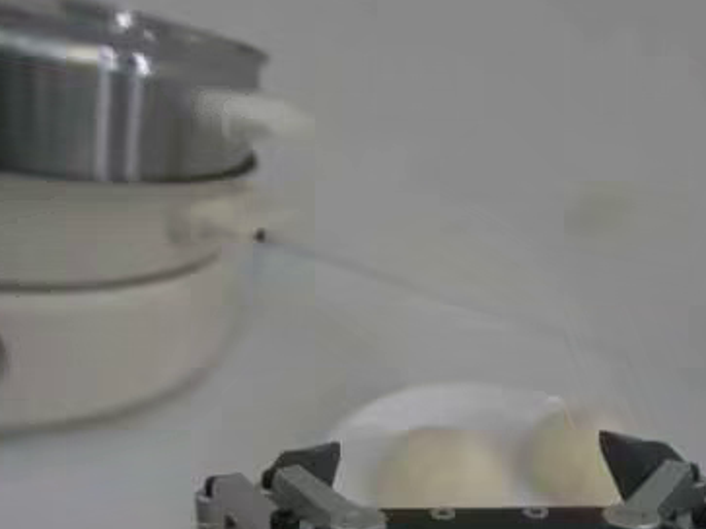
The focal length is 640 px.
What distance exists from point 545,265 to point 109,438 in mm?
461

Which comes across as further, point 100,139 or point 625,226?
point 625,226

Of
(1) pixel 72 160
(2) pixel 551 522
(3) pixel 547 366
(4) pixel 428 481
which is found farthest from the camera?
(3) pixel 547 366

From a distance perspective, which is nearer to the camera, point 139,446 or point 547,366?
point 139,446

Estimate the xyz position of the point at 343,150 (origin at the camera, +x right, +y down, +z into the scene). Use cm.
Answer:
(-0.7, -12.3, 71.6)

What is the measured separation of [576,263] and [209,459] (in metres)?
0.442

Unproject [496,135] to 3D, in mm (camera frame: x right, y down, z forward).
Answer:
(151, -134, 659)

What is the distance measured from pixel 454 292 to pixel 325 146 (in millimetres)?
213

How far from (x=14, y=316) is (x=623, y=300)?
21.77 inches

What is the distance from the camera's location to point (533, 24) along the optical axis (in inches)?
24.67

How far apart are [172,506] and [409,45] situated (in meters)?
0.509

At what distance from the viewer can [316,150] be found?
0.726m

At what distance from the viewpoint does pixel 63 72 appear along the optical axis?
309 millimetres

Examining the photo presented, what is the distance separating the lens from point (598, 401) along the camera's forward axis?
564 millimetres

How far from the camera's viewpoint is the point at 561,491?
0.397 m

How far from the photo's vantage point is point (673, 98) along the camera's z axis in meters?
0.596

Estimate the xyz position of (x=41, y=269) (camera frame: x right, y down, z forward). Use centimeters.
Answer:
(-14.8, 0.3, 33.3)

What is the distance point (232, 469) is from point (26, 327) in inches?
5.14

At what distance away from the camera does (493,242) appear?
2.241ft

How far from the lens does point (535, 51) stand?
24.85 inches

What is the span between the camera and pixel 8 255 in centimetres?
32.5

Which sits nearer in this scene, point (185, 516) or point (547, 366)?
point (185, 516)

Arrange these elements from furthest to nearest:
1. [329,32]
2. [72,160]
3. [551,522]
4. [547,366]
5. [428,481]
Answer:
[329,32]
[547,366]
[428,481]
[72,160]
[551,522]
